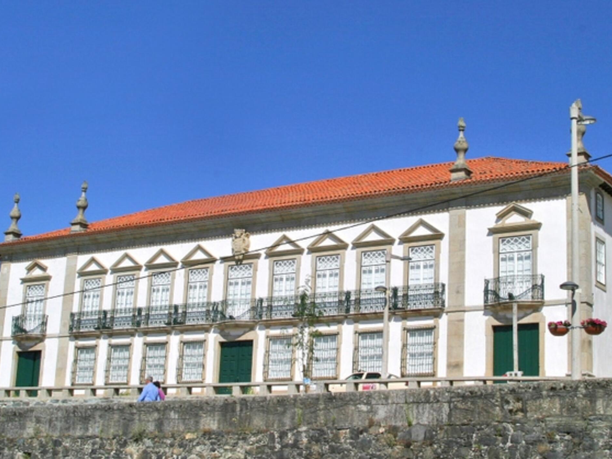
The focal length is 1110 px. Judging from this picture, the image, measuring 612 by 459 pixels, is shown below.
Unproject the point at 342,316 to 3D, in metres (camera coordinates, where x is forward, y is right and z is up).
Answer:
(31.67, 1.03, -2.46)

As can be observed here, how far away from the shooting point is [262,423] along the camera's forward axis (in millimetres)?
15551

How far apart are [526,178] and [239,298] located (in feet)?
32.2

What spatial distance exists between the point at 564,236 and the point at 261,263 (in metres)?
9.64

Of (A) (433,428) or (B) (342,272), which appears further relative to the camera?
(B) (342,272)

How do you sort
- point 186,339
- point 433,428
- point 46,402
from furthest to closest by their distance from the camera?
point 186,339 → point 46,402 → point 433,428

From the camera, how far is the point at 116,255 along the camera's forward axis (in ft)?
122

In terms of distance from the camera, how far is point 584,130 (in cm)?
2897

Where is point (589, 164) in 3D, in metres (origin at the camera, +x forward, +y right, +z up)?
(28.24, 7.20, 1.64)

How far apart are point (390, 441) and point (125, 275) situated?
2376 centimetres

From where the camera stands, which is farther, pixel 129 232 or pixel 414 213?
pixel 129 232

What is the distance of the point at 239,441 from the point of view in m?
15.8

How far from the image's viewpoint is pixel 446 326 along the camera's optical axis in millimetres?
29914

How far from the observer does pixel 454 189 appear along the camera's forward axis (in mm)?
30460

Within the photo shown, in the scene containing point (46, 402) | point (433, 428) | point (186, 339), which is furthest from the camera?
point (186, 339)

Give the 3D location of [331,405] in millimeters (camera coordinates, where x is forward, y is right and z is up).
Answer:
(14865, 337, -2344)

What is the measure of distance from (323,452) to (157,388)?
20.7 ft

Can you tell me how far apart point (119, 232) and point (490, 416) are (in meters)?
25.4

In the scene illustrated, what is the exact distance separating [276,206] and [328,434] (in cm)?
1930

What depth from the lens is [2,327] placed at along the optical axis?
1542 inches

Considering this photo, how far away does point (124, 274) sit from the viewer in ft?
121

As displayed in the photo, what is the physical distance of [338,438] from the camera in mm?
14654

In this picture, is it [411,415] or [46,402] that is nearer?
[411,415]
